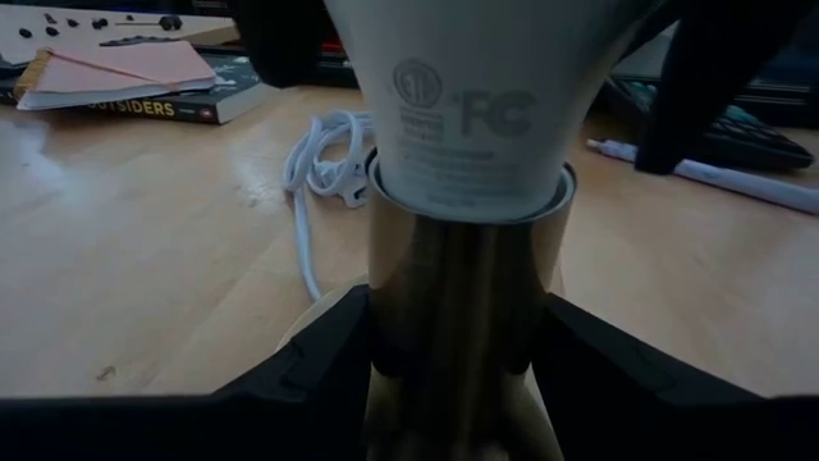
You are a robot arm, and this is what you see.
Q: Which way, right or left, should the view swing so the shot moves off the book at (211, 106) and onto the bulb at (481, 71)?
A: Right.
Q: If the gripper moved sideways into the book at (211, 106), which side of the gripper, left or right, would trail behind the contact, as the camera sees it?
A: Right.
